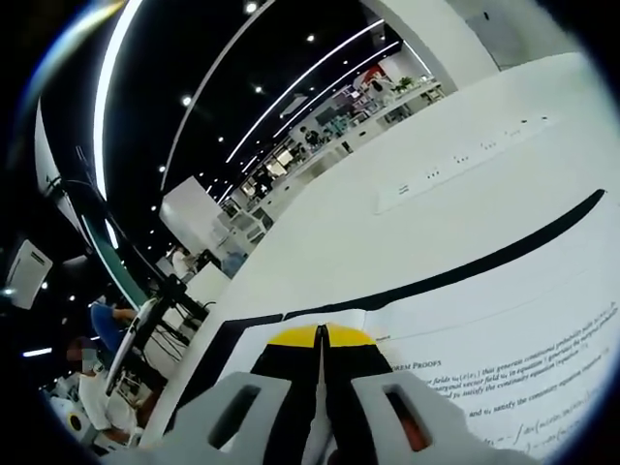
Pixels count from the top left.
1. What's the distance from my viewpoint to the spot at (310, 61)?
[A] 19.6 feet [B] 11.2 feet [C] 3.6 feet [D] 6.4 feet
[B]
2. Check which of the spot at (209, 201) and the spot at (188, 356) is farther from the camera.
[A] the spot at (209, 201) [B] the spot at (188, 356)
[A]
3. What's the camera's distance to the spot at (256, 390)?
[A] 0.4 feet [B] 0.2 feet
[B]
